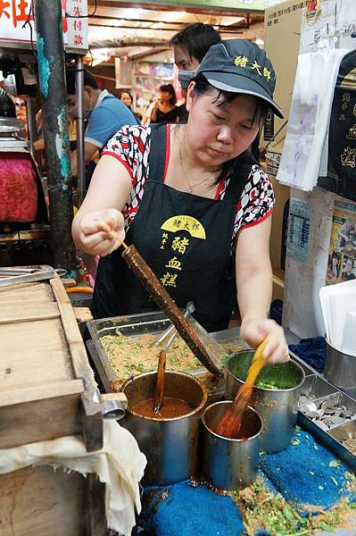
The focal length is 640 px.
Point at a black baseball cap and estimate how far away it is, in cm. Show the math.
Pixel: (240, 70)
Edge pixels: (207, 52), (282, 113)
Span in the image = √((282 - 207)² + (113 - 52)²) = 97 px
True span ≈ 18.5 cm
Depth = focal length · true span / span in the image = 640 · 18.5 / 97 = 122.1 cm
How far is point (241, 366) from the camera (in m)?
1.19
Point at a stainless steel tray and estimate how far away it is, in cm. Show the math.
Pixel: (136, 330)
Edge pixels: (88, 330), (224, 380)
Span in the image = √((224 - 88)² + (380 - 330)²) = 145 px
True span ≈ 29.8 cm
Depth = focal length · true span / span in the image = 640 · 29.8 / 145 = 131.5 cm
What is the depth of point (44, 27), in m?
1.64
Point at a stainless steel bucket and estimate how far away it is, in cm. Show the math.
Pixel: (166, 432)
Edge pixels: (166, 372), (169, 483)
Span in the image = √((169 - 166)² + (483 - 372)²) = 111 px
True span ≈ 17.3 cm
Depth = focal length · true span / span in the image = 640 · 17.3 / 111 = 99.7 cm
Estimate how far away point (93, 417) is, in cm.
80.9
